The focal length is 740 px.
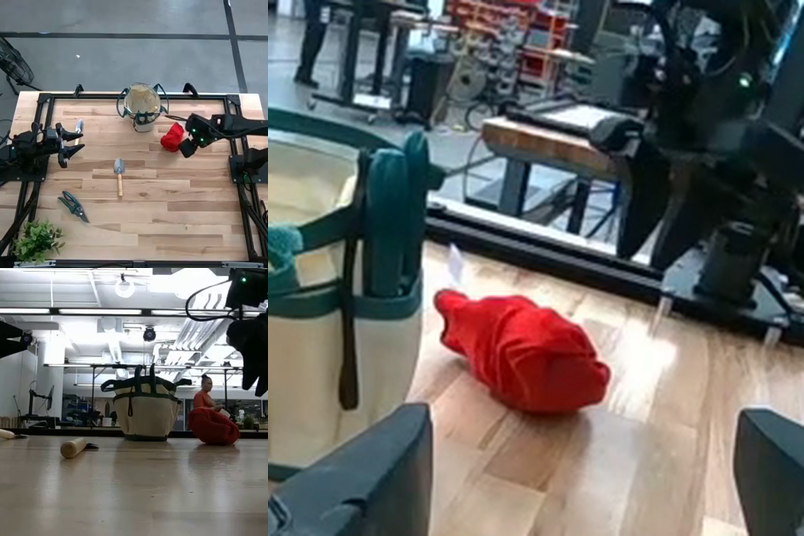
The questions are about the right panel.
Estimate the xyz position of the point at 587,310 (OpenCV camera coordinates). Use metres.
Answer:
(0.051, 0.043, 0.736)

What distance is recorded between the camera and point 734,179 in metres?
0.495

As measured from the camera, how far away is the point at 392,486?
0.081 m

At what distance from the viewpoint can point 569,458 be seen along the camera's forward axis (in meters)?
0.459

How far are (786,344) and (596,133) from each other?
33.2cm

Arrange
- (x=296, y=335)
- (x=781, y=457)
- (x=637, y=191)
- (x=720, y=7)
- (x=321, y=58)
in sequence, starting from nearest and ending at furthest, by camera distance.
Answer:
(x=781, y=457)
(x=296, y=335)
(x=720, y=7)
(x=637, y=191)
(x=321, y=58)

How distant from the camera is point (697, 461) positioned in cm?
49.2

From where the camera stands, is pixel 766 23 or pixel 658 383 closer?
pixel 766 23

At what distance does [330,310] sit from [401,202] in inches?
2.31

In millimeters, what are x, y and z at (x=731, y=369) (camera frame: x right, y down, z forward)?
(175, 92, 664)

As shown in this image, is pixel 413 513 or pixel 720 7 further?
pixel 720 7

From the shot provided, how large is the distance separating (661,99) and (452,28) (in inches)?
167.64

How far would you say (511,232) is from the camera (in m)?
0.874

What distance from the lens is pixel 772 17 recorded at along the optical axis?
482mm

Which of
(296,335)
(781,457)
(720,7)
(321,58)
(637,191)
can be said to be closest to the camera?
(781,457)

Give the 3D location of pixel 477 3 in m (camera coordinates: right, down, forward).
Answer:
(-0.347, -1.548, 4.480)

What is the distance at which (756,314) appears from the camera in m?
0.761

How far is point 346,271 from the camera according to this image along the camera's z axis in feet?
1.104

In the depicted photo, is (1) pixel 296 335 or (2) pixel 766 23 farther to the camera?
(2) pixel 766 23

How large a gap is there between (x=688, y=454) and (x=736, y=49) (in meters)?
0.270

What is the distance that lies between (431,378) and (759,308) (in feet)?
1.319

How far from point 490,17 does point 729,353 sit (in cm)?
409.4

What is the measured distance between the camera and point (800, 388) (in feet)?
2.159
